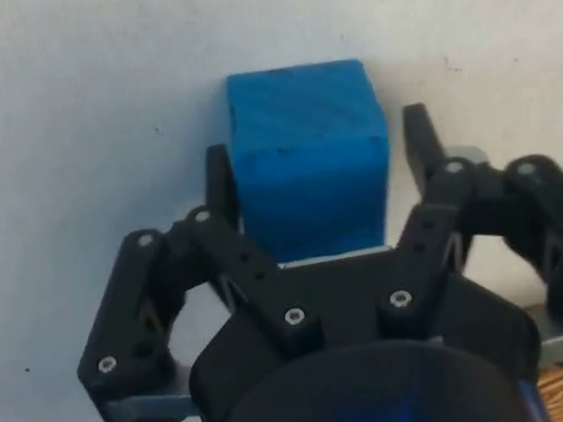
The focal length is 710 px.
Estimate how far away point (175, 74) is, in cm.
25.6
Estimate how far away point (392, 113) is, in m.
0.27
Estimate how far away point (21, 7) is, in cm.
23.8
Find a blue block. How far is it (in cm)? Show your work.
Location: (306, 154)
Edges: (234, 172), (389, 151)
Apparent size = √((389 − 234)² + (172 − 151)²) = 156 px
Physical size ≈ 4.8 cm
Depth = focal length × physical size / apparent size = 710 × 4.8 / 156 = 21.8 cm
